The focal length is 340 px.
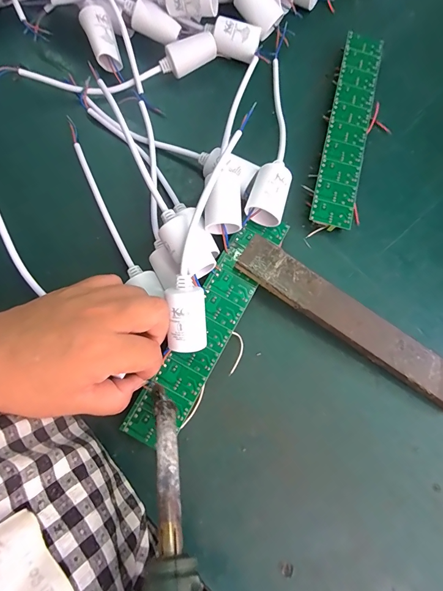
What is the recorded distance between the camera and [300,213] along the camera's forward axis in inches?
11.99

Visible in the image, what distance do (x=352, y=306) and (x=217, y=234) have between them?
0.122 metres

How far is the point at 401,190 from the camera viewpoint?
31.5 cm

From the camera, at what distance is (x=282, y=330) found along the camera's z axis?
282 millimetres

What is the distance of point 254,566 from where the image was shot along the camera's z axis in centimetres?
24.7

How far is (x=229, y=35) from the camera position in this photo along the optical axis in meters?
0.316

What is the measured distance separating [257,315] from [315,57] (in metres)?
0.272

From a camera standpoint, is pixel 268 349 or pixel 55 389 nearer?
pixel 55 389

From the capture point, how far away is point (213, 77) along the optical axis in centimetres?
34.3

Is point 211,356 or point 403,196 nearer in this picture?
point 211,356

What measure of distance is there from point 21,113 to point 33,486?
0.326m

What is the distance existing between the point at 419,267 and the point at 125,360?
0.848ft

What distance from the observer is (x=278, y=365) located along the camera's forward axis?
27.7 cm

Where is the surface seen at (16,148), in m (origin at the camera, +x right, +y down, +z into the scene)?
(-0.199, -0.143, 0.331)

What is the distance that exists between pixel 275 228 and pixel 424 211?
0.473 ft

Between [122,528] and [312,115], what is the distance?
37.0 cm

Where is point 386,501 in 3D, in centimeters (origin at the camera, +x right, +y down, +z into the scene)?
(12.5, 15.6, 25.8)

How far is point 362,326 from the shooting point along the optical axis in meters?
0.265

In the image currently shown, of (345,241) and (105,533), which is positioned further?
(345,241)

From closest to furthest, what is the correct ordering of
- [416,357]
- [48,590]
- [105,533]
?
[48,590] < [105,533] < [416,357]

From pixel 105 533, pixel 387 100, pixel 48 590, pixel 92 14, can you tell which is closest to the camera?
pixel 48 590

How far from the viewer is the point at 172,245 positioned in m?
0.244

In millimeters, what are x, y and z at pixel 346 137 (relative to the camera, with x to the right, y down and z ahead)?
(113, -143, 308)
